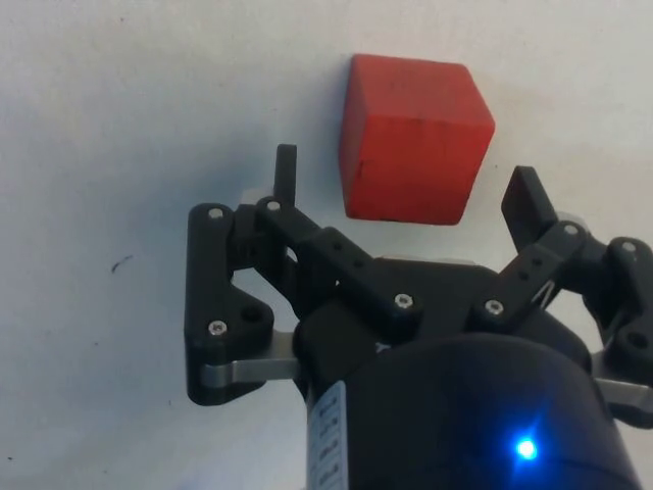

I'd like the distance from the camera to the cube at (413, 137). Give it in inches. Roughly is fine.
9 in

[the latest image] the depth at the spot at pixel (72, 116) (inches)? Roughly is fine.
11 in

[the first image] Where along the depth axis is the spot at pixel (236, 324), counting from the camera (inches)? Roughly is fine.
6 in

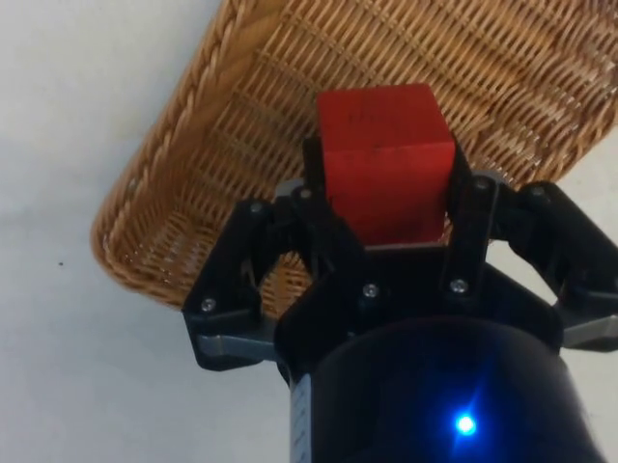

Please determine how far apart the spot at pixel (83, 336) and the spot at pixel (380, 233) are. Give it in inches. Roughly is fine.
12 in

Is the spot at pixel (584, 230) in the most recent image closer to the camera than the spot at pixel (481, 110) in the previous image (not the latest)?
Yes

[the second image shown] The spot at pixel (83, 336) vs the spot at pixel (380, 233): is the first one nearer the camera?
No

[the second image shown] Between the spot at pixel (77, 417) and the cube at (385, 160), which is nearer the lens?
The cube at (385, 160)

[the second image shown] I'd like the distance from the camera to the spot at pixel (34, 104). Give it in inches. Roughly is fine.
13 in

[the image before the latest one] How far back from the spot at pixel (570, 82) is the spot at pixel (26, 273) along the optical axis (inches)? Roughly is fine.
2 in

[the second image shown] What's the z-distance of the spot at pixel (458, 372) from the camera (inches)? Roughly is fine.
4 in

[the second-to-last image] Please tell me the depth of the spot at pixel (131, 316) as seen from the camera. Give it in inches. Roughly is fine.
14 in

